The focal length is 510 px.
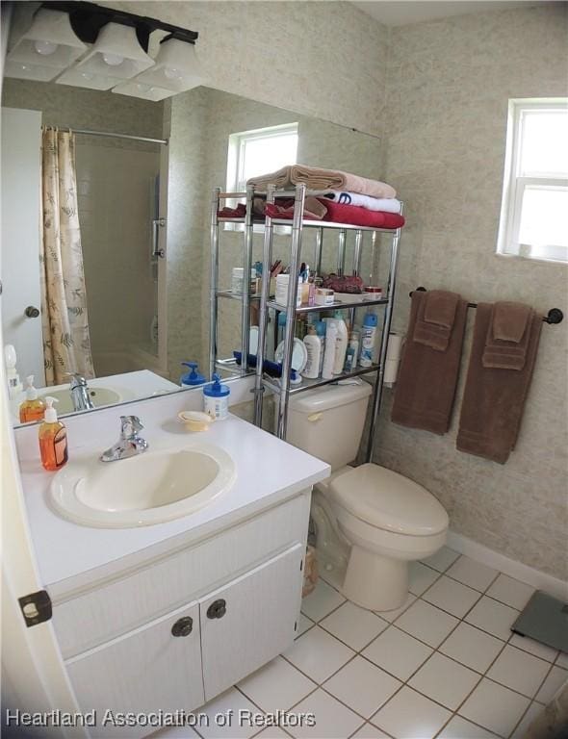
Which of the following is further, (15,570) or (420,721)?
(420,721)

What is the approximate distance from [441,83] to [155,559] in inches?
82.1

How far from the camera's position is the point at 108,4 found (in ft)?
4.60

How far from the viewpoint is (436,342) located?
2.16 meters

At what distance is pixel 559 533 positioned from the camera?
2068 mm

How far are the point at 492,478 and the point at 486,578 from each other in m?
0.44

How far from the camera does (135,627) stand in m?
1.22

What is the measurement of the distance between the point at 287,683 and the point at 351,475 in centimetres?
79

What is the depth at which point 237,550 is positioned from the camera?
1.37 metres

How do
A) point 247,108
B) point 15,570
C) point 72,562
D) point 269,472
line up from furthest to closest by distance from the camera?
1. point 247,108
2. point 269,472
3. point 72,562
4. point 15,570

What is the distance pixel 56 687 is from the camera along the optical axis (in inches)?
31.0

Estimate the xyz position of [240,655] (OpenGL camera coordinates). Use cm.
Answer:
(-13, -85, -151)

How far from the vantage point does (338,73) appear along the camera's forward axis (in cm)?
206

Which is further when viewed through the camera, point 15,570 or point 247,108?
point 247,108

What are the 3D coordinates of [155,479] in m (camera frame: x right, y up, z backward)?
(-0.38, -0.33, -1.51)

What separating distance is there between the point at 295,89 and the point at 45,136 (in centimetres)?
99

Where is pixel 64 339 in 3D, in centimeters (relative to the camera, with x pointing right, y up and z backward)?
(-66, 9, -153)

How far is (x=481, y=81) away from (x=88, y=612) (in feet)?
7.30

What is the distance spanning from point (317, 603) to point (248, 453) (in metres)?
0.85

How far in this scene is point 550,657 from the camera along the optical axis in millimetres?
1833

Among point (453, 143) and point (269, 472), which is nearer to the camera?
point (269, 472)

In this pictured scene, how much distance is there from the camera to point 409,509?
1.94 metres

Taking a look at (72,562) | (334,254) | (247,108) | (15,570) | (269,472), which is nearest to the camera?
(15,570)
